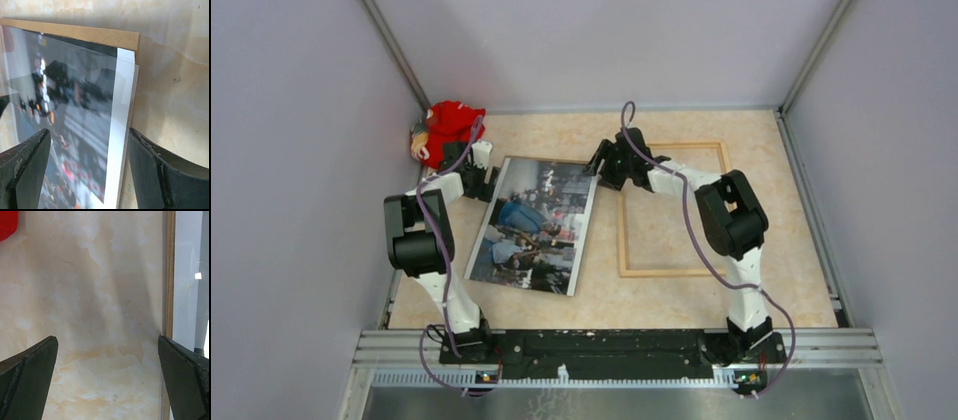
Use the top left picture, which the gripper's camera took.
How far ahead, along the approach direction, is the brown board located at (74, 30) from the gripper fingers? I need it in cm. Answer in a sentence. The approach depth from the fingertips to the brown board located at (74, 30) is about 10.2 cm.
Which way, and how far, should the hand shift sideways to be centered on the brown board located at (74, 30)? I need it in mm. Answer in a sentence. I need to move sideways to line up with the brown board located at (74, 30), and the move is 15 mm left.
